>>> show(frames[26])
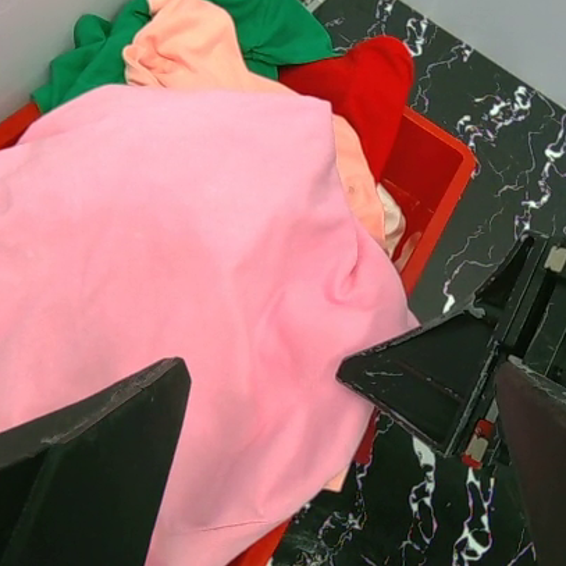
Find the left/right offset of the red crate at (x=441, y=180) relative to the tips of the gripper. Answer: Right: 8.7 cm.
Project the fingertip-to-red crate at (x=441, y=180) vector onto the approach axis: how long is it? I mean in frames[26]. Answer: Around 34.3 cm.
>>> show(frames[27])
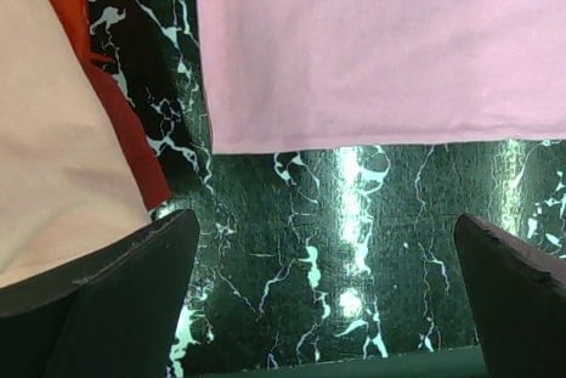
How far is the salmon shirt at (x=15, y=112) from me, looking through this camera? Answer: Around 18.9 cm.
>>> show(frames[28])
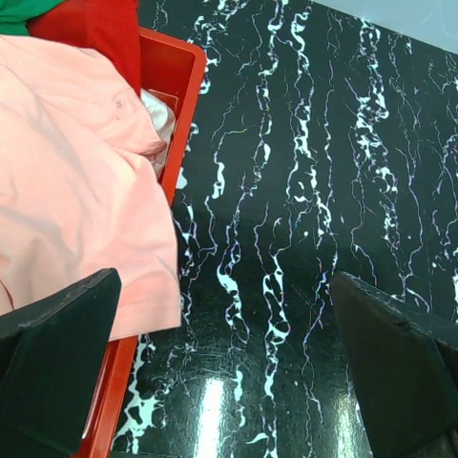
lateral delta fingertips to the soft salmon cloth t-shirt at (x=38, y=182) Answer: Left: 14.3 cm.
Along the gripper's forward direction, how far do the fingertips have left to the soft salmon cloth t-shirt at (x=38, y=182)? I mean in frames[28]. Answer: Around 12.7 cm.
